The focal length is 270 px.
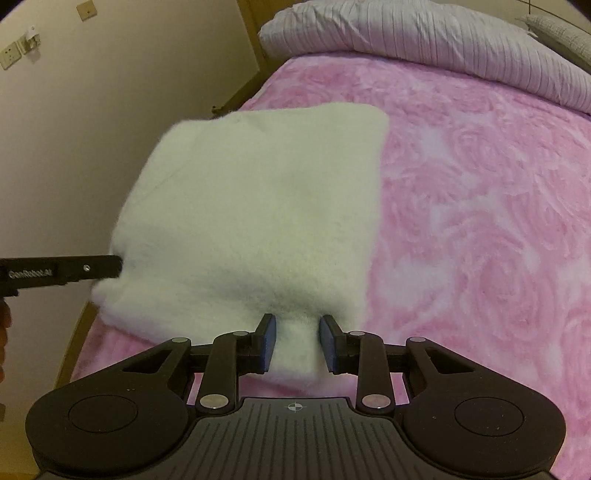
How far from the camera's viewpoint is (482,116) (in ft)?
0.970

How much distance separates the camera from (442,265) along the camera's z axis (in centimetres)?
19.8

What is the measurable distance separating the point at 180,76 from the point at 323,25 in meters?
1.117

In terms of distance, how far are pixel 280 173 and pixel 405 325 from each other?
148mm

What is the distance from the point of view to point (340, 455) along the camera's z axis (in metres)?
0.043

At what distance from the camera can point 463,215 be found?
0.216 meters

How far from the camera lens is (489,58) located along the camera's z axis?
0.336 m

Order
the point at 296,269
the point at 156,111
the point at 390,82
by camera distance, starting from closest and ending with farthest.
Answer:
the point at 296,269 < the point at 390,82 < the point at 156,111

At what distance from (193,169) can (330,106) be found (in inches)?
6.48

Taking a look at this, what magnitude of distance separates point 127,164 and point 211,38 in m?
1.013

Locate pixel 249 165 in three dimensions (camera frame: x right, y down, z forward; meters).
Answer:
(-0.035, -0.078, 0.229)

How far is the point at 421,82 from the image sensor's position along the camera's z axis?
368mm

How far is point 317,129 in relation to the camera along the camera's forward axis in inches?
9.84

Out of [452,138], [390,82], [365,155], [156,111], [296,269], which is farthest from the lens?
[156,111]

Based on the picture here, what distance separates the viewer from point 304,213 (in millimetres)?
185

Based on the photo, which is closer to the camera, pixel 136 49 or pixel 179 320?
pixel 179 320

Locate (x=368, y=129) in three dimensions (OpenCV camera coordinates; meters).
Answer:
(0.076, -0.124, 0.244)

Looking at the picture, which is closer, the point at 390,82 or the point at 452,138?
the point at 452,138

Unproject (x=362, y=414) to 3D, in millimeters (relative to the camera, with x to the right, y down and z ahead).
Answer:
(16, 36, 55)

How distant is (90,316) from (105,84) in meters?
1.018

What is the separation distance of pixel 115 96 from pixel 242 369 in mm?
1328

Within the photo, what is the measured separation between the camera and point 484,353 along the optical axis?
0.154m

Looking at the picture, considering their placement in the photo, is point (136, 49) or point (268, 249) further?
point (136, 49)
